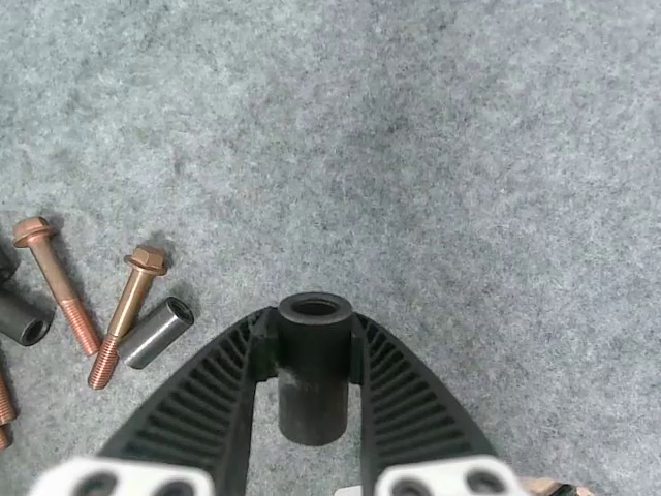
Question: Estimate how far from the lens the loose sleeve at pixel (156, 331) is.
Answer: 8.5 in

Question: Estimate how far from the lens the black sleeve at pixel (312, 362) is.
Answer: 4.8 in

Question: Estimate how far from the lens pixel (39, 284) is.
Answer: 9.5 in

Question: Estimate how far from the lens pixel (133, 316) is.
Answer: 9.0 in

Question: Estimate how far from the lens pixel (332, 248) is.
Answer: 8.8 in

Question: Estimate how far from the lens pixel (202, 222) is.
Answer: 9.2 in

